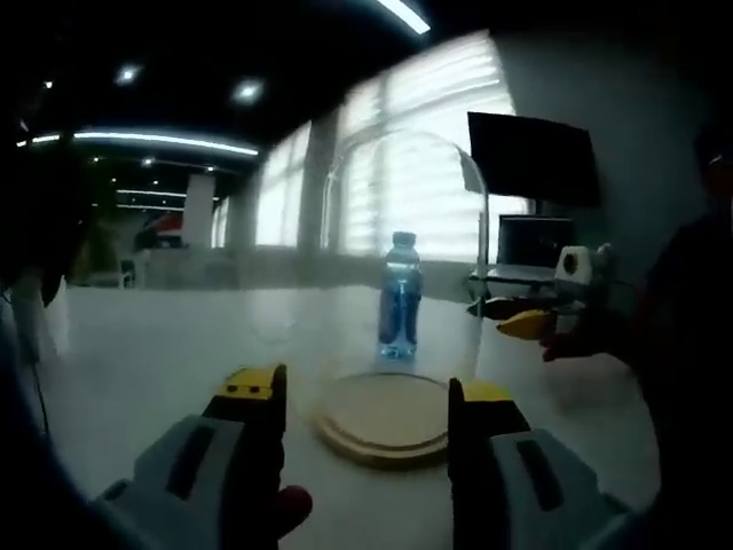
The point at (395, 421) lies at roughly 20.3 centimetres from the camera.
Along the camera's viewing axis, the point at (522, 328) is 17.4 centimetres out.
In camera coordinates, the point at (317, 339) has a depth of 49.3 centimetres.
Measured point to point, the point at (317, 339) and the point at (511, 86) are 187.6 centimetres apart.
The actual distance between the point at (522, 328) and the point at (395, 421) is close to 14.8 centimetres.
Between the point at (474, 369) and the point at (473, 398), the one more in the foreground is the point at (473, 398).
